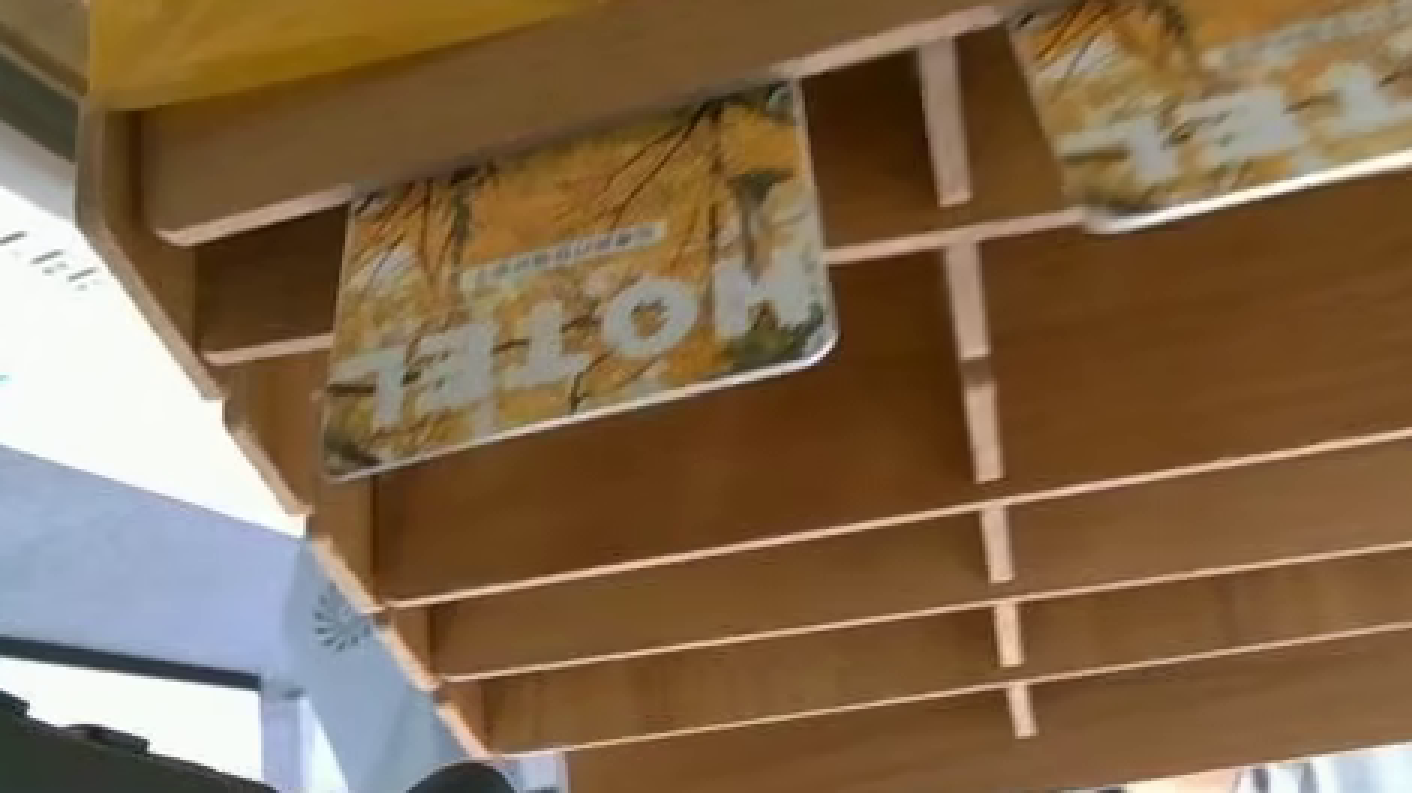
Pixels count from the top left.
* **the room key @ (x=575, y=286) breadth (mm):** 55
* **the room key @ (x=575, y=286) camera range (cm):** 14
